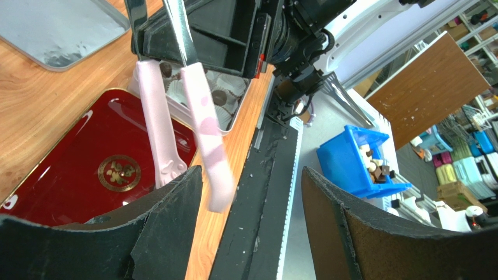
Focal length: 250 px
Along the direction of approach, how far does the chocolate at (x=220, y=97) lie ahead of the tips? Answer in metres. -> 0.309 m
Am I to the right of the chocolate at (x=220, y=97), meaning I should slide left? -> Yes
